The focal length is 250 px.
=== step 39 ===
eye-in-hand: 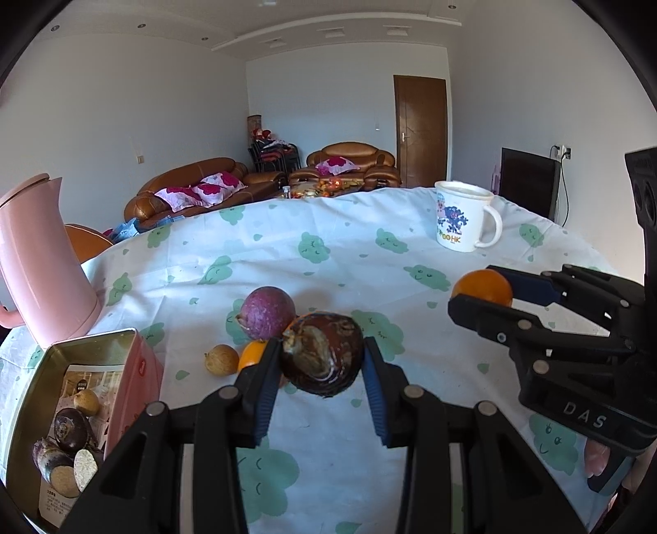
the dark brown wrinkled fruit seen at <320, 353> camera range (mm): 101
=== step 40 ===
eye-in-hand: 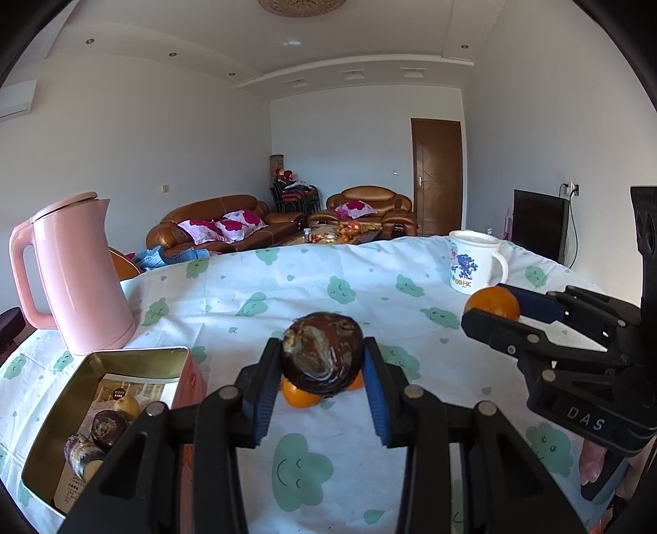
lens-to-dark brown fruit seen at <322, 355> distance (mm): 101
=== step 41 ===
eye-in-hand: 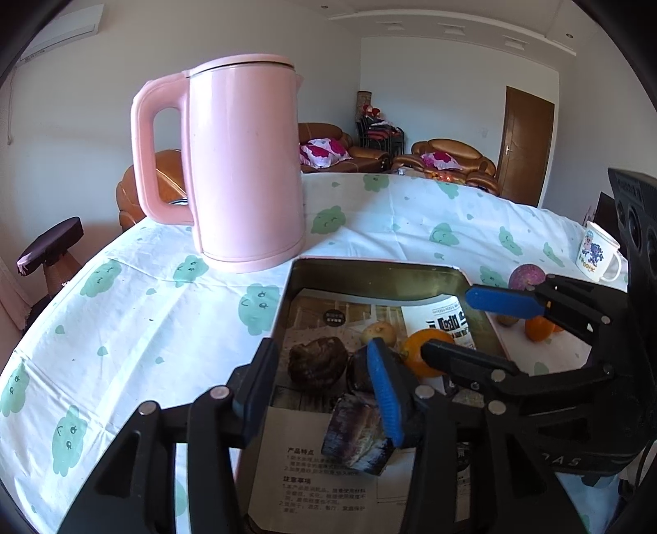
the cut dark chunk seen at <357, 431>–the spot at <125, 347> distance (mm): 205
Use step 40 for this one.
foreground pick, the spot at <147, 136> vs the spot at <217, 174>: spot at <147, 136>
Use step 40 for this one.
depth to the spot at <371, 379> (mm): 93
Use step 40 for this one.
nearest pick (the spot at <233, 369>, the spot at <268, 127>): spot at <233, 369>
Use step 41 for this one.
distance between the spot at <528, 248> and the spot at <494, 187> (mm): 3131
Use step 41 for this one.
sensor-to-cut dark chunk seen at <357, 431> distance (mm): 100
